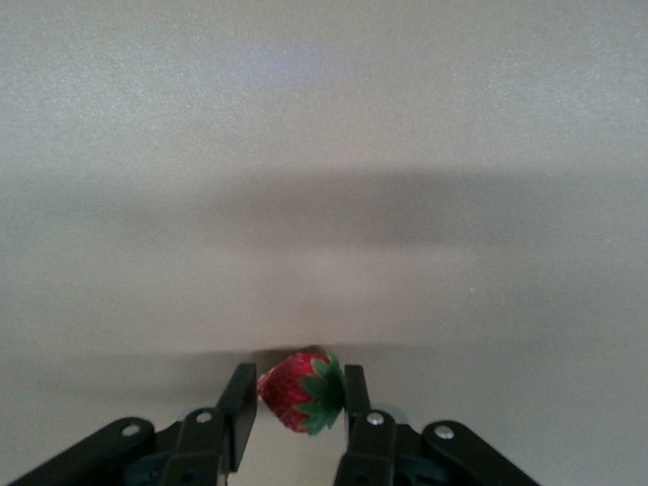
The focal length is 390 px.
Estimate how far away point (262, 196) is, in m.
0.152
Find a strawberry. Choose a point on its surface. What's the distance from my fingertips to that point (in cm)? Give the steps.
Where the fingertips would meet: pixel (300, 387), depth ≈ 16.4 cm
Strawberry: pixel (302, 390), depth ≈ 14.6 cm
Forward = object depth - fingertip depth = 14.6 - 16.4 = -1.8 cm
Right of the fingertips ≈ 0.2 cm
Down from the fingertips ≈ -0.5 cm
Straight-line distance = √(forward² + right² + down²) = √((-1.8)² + 0.2² + (-0.5)²) = 1.9 cm
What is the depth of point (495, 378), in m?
0.177
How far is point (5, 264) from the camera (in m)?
0.153
